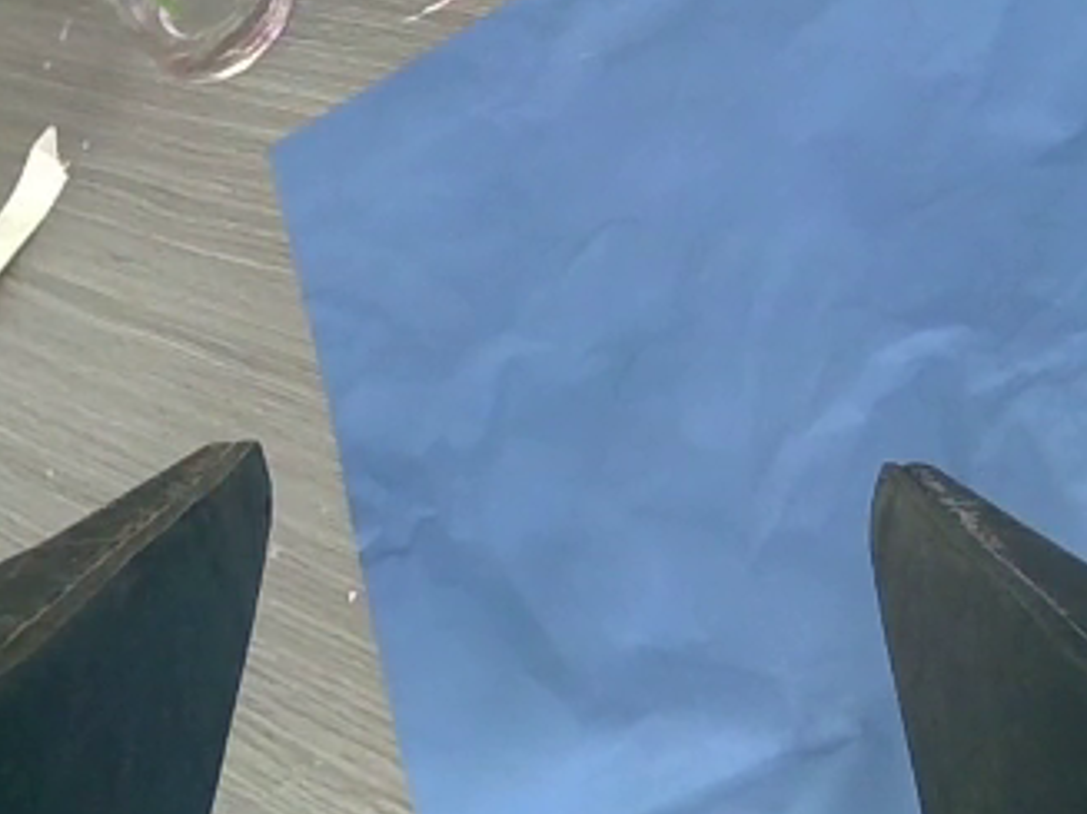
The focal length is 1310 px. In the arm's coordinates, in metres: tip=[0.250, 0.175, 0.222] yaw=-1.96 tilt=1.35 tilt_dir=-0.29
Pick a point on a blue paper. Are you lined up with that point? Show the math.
Blue paper: at (1072, 137)
Spot straight below the gripper: (910, 745)
Error right in the picture ~ 0.062 m
Error up in the picture ~ 0.157 m
Picture right, in the arm's axes = (cos(yaw), sin(yaw)) = (cos(-1.96), sin(-1.96)) = (-0.379, -0.925)
Picture up, in the arm's axes = (-sin(yaw), cos(yaw)) = (0.925, -0.379)
Move = error right * picture right + error up * picture up = 0.062 * (-0.379, -0.925) + 0.157 * (0.925, -0.379) = (0.122, -0.117) m
Target = tip + move = (0.250, 0.175) + (0.122, -0.117) = (0.372, 0.058) m
Length of the move = sqrt(0.122**2 + (-0.117)**2) = 0.169 m
Lined up (within 0.02 m)? 0.169 >= 0.02, so no
